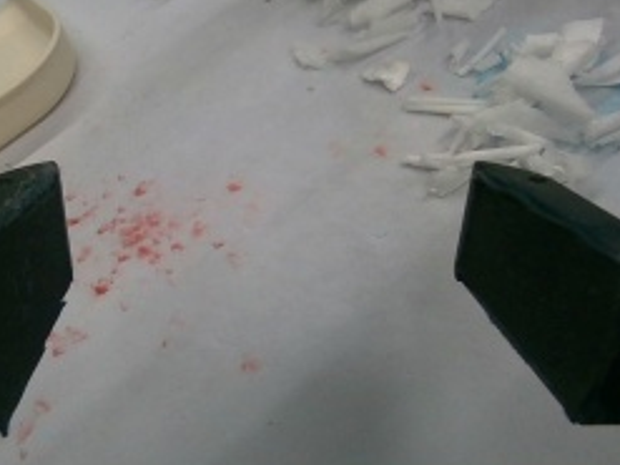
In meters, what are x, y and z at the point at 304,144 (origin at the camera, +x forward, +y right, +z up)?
(0.175, -0.002, 0.028)

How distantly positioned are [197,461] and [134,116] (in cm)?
12.6

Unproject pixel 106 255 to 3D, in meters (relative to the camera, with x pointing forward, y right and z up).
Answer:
(0.162, -0.063, -0.007)

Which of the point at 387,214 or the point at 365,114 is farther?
the point at 365,114

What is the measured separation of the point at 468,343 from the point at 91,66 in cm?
18.1

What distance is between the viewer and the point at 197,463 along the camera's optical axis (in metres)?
0.124

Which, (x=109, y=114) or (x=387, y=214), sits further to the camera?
(x=109, y=114)

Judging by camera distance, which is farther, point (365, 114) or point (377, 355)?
point (365, 114)

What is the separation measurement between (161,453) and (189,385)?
0.68 inches

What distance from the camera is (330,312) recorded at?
0.462 ft

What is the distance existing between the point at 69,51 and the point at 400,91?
13.2 centimetres

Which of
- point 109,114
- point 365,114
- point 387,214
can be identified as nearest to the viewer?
point 387,214

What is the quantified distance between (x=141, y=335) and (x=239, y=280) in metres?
0.031

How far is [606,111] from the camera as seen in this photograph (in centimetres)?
16.3

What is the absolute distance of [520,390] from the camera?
12.5 centimetres

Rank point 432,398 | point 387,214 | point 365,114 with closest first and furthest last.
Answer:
point 432,398 < point 387,214 < point 365,114

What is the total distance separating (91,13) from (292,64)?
11.3 centimetres

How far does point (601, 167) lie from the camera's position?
0.501ft

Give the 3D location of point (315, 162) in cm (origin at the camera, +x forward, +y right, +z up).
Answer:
(17.0, 0.1, 2.2)

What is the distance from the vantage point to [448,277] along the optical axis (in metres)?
0.142

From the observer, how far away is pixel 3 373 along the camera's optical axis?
0.254 ft

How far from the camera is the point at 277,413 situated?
12.8cm

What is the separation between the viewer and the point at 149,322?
14.7 centimetres
